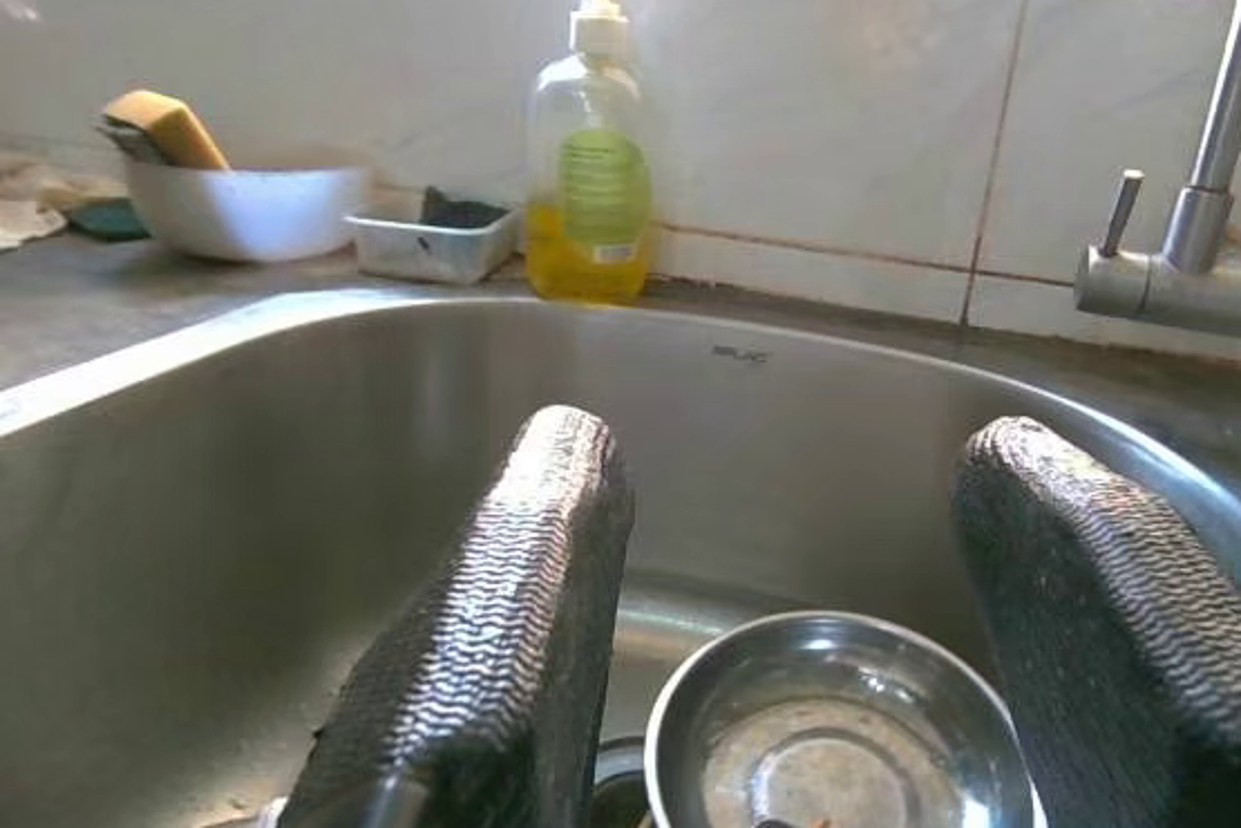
Operator: To tow the small steel dish at (808,717) closer to the centre of the photo, which side of it should the rope be tied to, right or left?
a) left
b) right
Robot: a) left
Operator: For someone facing the lens head-on, which arm, right or left, could reach the small steel dish at (808,717) without crossing their body?
a) left
b) right
Robot: a) left
